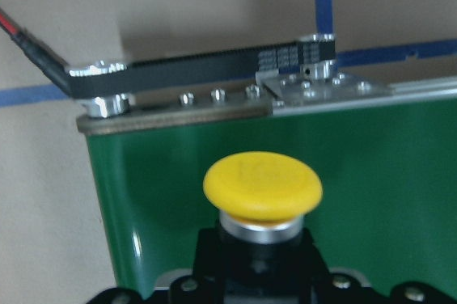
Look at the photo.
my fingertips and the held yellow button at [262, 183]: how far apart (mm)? 44 millimeters.
